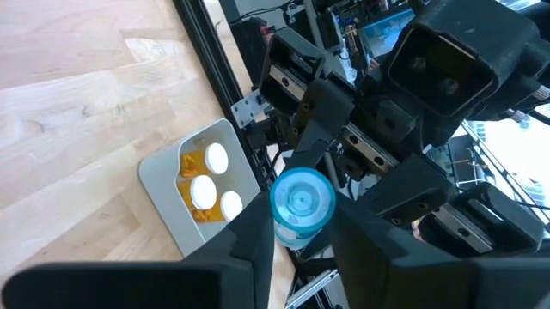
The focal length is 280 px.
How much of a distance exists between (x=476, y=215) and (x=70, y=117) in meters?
0.371

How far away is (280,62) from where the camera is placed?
18.9 centimetres

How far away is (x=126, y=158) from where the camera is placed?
1.140 feet

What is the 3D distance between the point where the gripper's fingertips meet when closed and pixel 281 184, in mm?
19

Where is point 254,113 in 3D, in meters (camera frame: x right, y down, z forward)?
(-0.050, -0.097, 0.625)

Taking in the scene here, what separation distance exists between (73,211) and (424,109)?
1.066 ft

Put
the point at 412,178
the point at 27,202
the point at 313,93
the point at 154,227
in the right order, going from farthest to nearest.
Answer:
the point at 154,227 > the point at 27,202 > the point at 313,93 > the point at 412,178

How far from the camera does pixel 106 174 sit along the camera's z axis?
31.9 cm

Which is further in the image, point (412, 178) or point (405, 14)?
point (405, 14)

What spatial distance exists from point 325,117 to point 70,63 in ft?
1.026

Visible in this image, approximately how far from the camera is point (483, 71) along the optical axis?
11.6 cm

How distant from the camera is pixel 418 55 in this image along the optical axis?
13.3 centimetres

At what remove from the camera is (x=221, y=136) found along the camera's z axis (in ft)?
1.407

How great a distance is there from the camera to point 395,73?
0.491ft

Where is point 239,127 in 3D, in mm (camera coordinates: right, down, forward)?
(-78, -61, 579)

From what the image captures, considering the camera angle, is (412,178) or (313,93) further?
(313,93)

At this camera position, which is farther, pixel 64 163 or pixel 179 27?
pixel 179 27

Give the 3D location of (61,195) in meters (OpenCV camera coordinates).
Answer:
(-0.214, 0.038, 0.273)

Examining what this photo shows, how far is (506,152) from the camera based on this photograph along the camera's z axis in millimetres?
3653

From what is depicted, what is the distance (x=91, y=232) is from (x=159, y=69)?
25.9 centimetres

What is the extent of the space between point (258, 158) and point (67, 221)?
395 mm

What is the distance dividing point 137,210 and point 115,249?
5.2cm

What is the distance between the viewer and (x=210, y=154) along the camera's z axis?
0.392 meters

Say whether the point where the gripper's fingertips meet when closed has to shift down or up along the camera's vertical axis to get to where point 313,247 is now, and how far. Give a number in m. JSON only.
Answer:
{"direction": "down", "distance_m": 0.023}

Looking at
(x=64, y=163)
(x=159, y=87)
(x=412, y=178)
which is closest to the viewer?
(x=412, y=178)

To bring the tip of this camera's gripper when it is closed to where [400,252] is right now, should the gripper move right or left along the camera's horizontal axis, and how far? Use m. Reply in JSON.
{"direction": "right", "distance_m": 0.017}

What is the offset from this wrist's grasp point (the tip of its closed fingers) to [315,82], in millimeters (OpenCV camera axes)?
(12, -61, 49)
